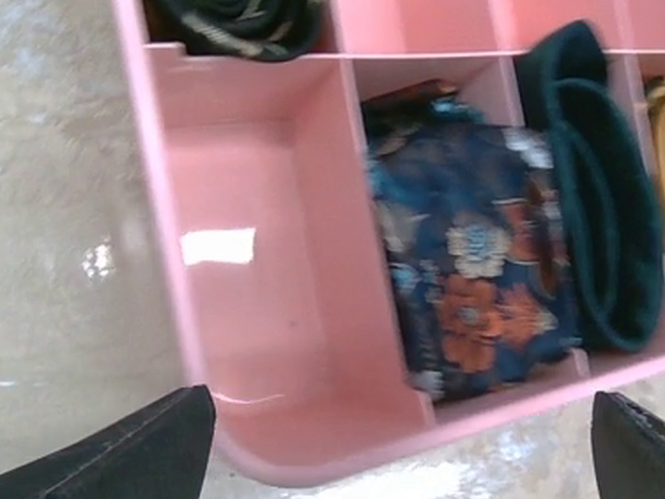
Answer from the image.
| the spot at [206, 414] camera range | 149 millimetres |
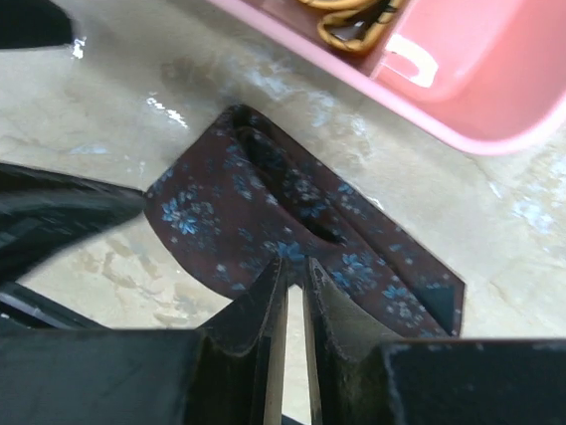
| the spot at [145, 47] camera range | 215 millimetres |
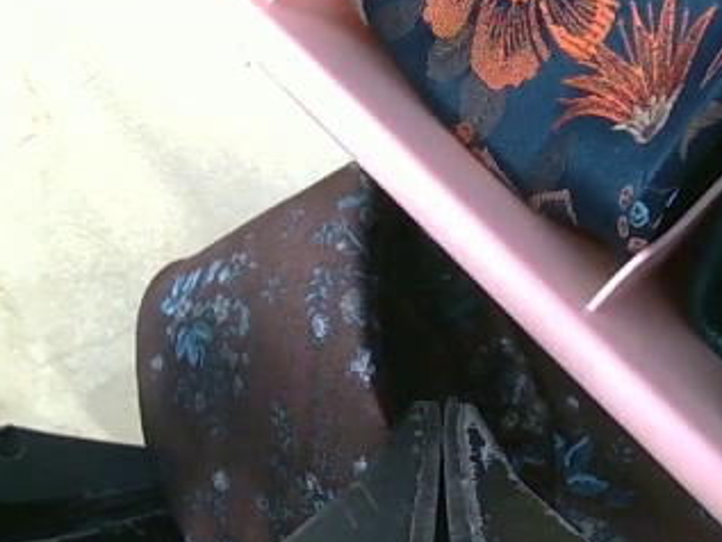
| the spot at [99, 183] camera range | 248 millimetres |
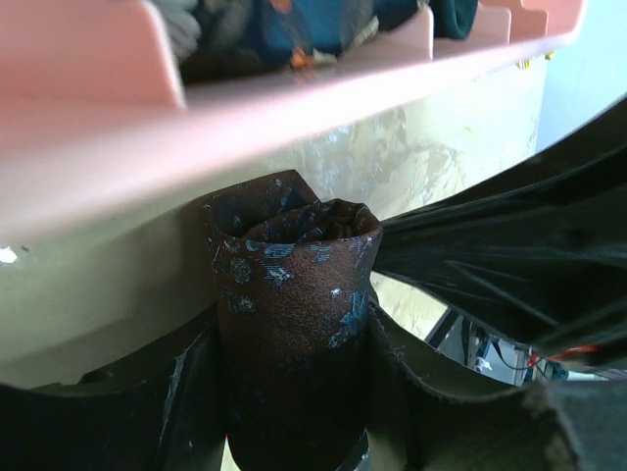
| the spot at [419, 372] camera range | 75 millimetres |
